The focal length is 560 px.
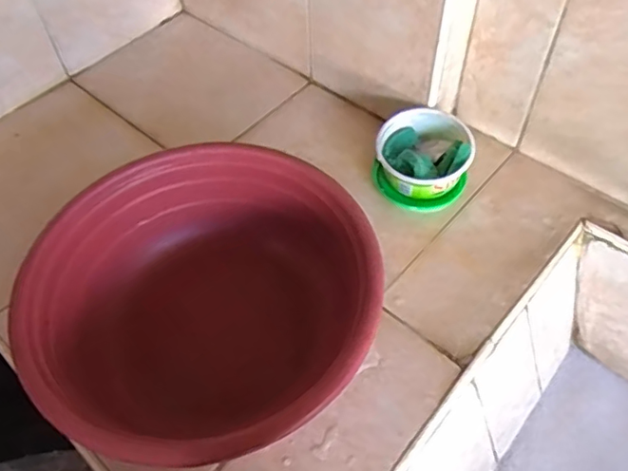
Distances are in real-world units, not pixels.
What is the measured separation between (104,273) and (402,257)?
1.085ft

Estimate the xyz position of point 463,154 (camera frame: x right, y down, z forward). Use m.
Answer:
(0.178, -0.098, 0.673)

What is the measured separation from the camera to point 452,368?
0.57 m

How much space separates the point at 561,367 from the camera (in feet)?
2.46

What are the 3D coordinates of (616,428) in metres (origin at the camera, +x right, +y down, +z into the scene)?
(0.368, 0.235, 0.707)

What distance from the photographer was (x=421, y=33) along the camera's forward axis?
64.5 centimetres

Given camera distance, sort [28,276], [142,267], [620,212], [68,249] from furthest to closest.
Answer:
1. [620,212]
2. [142,267]
3. [68,249]
4. [28,276]

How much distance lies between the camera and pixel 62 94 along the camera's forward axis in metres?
0.89

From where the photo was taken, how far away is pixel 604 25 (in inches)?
22.33

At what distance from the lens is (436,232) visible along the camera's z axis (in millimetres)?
680

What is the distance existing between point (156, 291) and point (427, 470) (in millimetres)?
328

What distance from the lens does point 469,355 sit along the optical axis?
1.904ft

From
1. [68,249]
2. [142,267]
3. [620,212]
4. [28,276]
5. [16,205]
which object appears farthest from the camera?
[16,205]

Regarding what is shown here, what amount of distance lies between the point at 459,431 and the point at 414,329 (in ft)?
0.36

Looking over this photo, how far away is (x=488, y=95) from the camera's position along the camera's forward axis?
2.378ft

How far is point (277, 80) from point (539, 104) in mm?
380

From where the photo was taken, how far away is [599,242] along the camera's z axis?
0.68m

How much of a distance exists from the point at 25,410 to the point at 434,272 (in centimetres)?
62.5

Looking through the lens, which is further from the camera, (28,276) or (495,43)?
(495,43)

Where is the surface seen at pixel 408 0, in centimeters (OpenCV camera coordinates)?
(10.6, -26.7, 63.1)

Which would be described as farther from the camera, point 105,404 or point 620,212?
point 620,212

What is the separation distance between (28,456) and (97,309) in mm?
328

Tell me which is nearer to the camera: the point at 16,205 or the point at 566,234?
the point at 566,234
